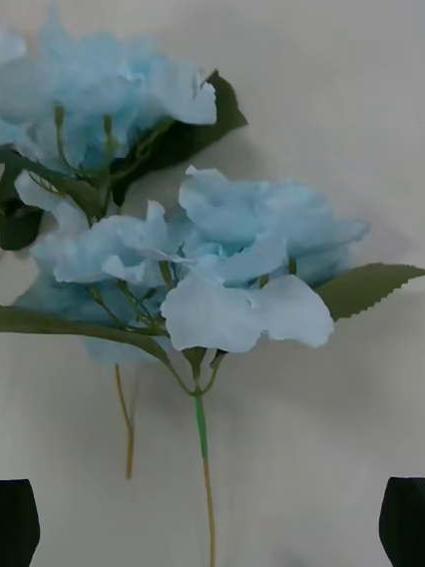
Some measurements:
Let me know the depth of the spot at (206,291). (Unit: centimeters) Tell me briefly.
Relative to the camera, the spot at (206,291) sits at a depth of 13.7cm.
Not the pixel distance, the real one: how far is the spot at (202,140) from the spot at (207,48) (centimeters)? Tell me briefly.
Straight-line distance, the spot at (202,140) to the spot at (207,48): 5.9cm.
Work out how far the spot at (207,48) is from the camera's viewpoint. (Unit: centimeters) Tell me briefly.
The range from the camera to the spot at (207,48) is 25.5cm.
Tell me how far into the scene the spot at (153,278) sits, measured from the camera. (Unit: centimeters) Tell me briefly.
The spot at (153,278) has a depth from the camera of 16.9cm.
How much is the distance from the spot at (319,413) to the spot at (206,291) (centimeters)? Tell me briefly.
The 3D distance between the spot at (319,413) and the spot at (206,291) comes to 13.4cm.
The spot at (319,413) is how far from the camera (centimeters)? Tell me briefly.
In camera coordinates, the spot at (319,413) has a depth of 22.8cm.
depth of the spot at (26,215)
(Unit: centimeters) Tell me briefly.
The spot at (26,215) is at a depth of 30.9cm.
